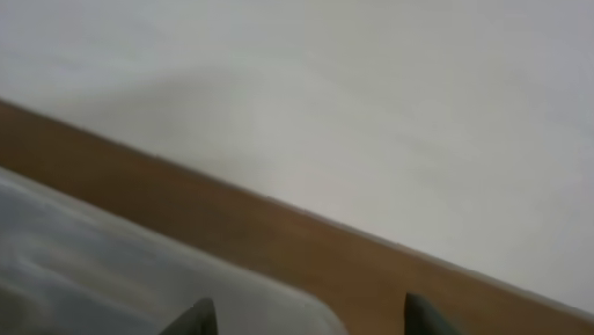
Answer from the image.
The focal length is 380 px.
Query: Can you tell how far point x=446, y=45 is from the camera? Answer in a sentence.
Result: It's roughly 9.5 in from the lens.
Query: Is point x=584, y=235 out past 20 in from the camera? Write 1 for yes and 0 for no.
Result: 0
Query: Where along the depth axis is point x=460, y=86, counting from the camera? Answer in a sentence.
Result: Its depth is about 10.0 in.
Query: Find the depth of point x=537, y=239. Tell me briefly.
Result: Depth: 12.4 in.
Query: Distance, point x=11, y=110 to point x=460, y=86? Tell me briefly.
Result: Estimated: 17.6 in.
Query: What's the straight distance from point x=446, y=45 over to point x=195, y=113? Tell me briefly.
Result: Somewhere around 8.6 in.
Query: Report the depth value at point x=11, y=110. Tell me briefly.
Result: Roughly 16.1 in from the viewpoint.
